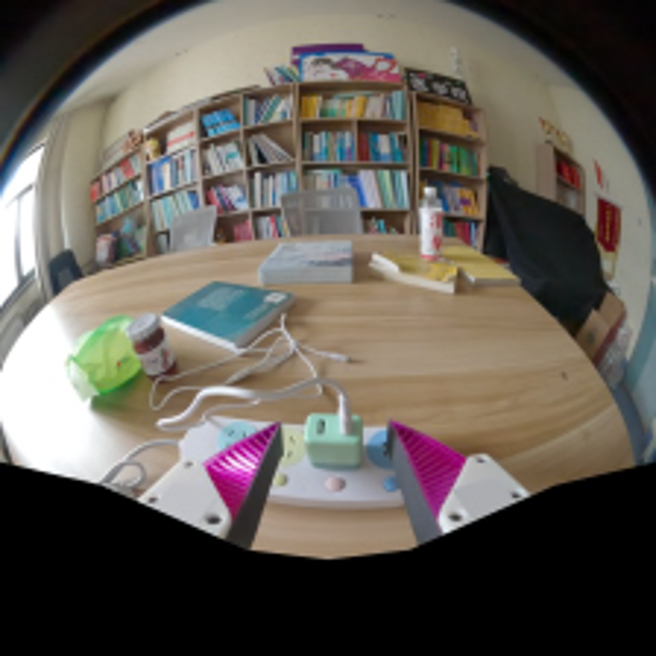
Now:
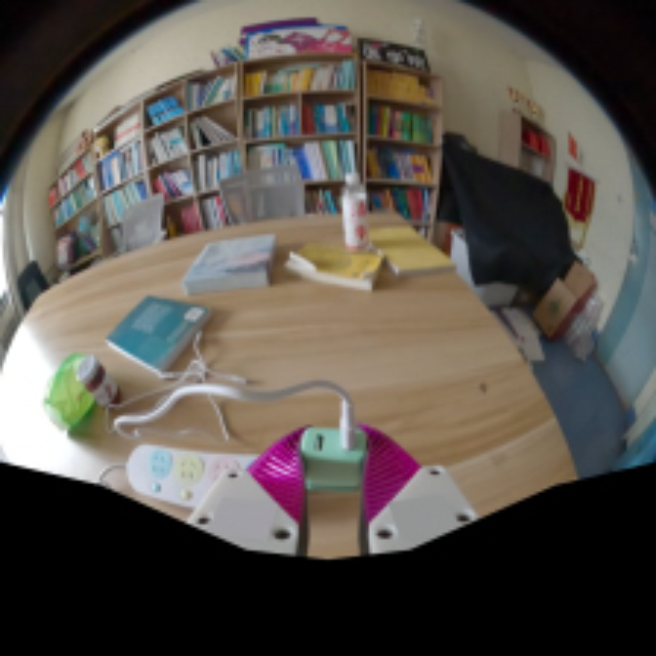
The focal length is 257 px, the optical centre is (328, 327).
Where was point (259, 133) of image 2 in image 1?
[315, 156]
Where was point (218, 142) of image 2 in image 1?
[275, 161]
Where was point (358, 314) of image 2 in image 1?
[447, 311]
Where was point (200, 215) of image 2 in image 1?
[253, 231]
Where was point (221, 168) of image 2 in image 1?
[277, 187]
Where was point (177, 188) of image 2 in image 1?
[230, 203]
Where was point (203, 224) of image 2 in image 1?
[256, 241]
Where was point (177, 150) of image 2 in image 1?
[232, 165]
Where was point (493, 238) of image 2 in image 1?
[536, 270]
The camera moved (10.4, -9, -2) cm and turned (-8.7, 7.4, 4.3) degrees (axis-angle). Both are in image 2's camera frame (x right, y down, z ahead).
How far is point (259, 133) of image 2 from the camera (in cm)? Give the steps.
Same point in image 1: (315, 156)
Lens distortion: too large to triangulate
Depth ~ 131.9 cm
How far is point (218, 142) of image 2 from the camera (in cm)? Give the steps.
Same point in image 1: (275, 161)
Lens distortion: too large to triangulate
Depth ~ 127.8 cm
